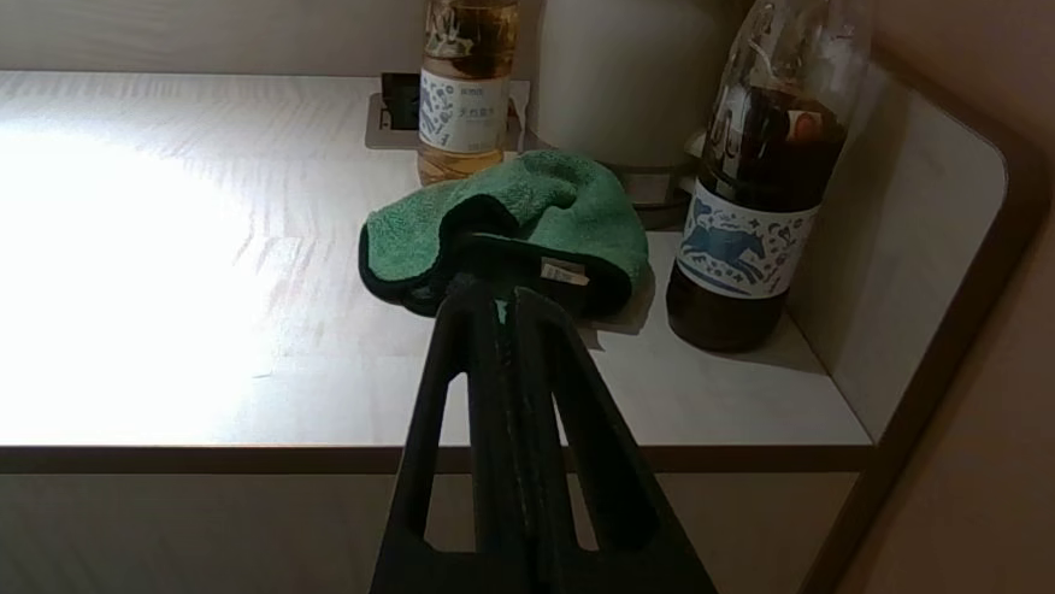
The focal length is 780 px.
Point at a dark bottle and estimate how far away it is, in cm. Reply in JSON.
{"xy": [772, 142], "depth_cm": 36.6}
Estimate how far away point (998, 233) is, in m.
0.32
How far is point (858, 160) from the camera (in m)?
0.39
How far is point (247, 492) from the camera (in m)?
0.39
